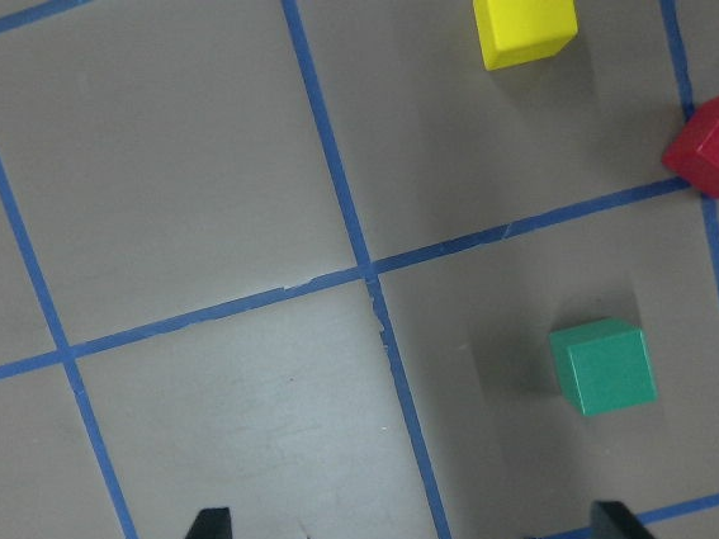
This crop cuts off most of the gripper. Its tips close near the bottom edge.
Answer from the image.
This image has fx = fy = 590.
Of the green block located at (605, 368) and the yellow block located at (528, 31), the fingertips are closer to the green block.
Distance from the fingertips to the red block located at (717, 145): 322 mm.
